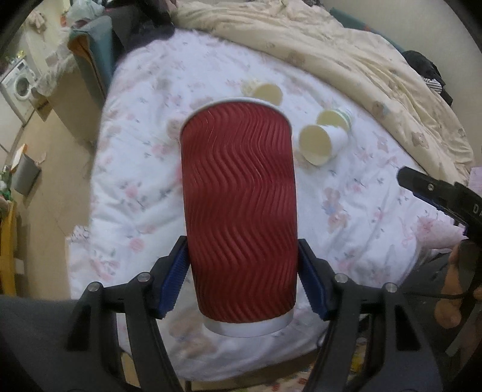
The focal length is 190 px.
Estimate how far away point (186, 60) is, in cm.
41.7
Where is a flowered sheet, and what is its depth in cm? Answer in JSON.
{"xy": [357, 219], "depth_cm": 26.7}
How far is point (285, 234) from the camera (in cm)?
9.2
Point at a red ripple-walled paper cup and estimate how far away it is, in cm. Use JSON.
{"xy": [236, 153], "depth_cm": 8.9}
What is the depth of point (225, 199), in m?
0.087
